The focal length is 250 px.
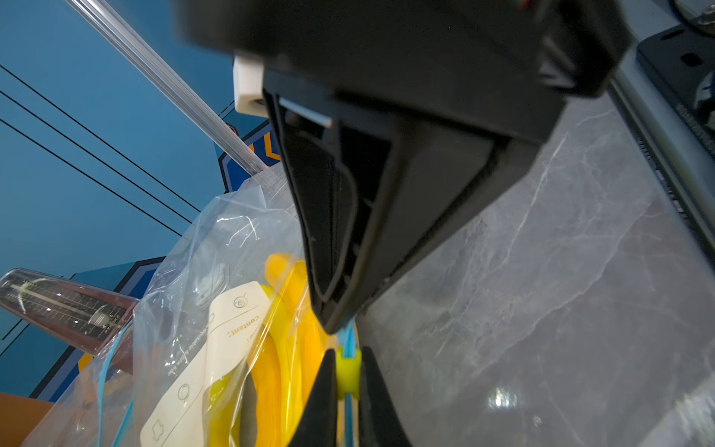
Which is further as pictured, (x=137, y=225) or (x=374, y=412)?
(x=137, y=225)

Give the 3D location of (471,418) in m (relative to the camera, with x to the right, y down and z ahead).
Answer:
(0.064, 0.099, 0.132)

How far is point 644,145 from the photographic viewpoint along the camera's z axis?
0.529 feet

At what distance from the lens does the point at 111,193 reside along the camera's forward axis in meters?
0.514

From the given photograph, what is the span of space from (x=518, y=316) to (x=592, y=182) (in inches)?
3.95

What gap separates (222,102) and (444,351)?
702 mm

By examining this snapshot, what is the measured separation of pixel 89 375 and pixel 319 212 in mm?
348

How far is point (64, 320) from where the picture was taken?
0.325 m

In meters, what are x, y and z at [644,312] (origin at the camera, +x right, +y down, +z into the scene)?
(0.140, 0.042, 0.119)

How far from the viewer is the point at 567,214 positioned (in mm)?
164

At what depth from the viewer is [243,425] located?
16.2 cm

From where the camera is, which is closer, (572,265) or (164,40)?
(572,265)

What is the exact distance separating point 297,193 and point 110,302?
0.432m

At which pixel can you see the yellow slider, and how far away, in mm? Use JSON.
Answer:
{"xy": [348, 380], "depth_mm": 81}

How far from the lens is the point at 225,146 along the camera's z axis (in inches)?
27.98

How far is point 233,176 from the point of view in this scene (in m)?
0.729

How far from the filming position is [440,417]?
0.461ft

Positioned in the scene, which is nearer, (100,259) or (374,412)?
(374,412)
